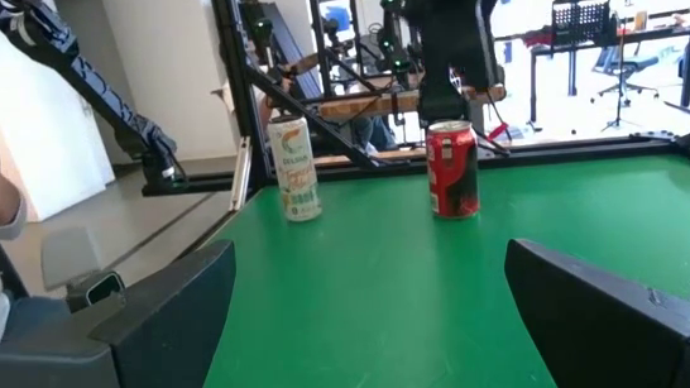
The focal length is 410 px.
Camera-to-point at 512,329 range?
The point at 512,329 lies at roughly 34.8 centimetres from the camera.

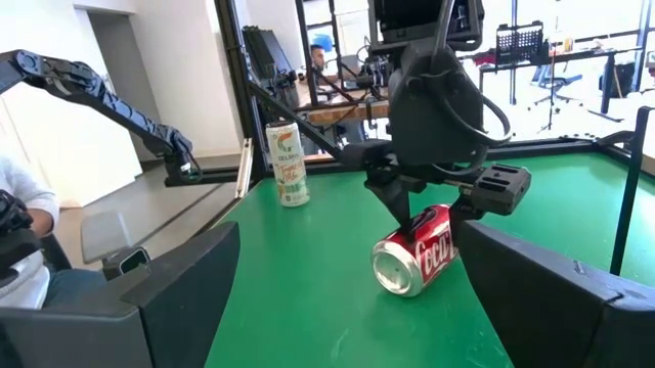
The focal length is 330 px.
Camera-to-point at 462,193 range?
The point at 462,193 lies at roughly 30.8 centimetres from the camera.

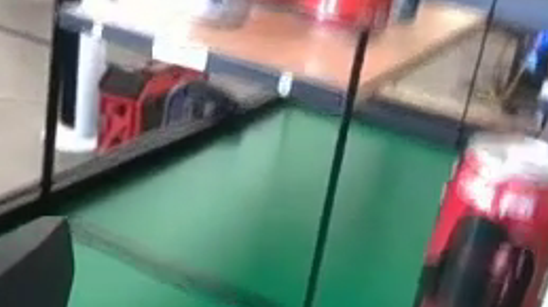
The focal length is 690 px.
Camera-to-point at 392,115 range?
The point at 392,115 lies at roughly 79.7 centimetres from the camera.

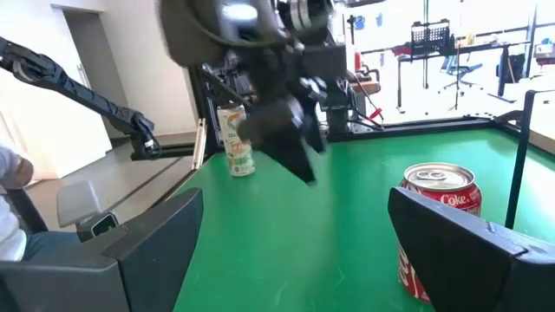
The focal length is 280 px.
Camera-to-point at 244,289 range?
The point at 244,289 lies at roughly 32.2 centimetres from the camera.

